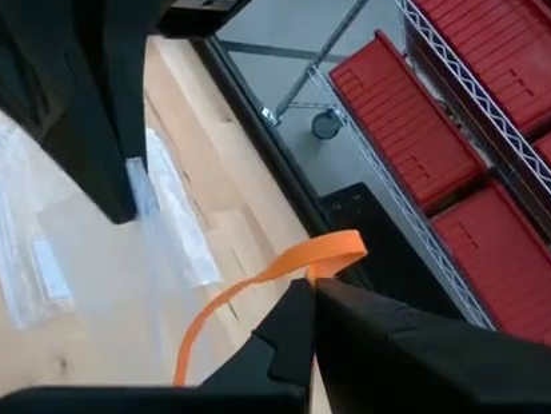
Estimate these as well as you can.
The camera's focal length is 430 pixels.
### Give me the depth of the spot at (28, 351). Report lengths in m. Roughly is fine.
0.25 m

### What depth does the camera see the spot at (384, 261) at? Report lengths in m. Roughly is fine.
0.74 m

### Along the viewing direction, how far away is the spot at (266, 342)? Report lengths in m. Roughly is fine.
0.07 m

### How far are the spot at (394, 91) and the spot at (28, 351) from each other? Report lengths in m. Roughly is fine.
1.28 m

### Need depth of the spot at (176, 106) from the camera. Report lengths in m. Roughly is fine.
0.45 m

### Let me know the depth of the spot at (327, 282). Report lengths in m. Roughly is fine.
0.10 m

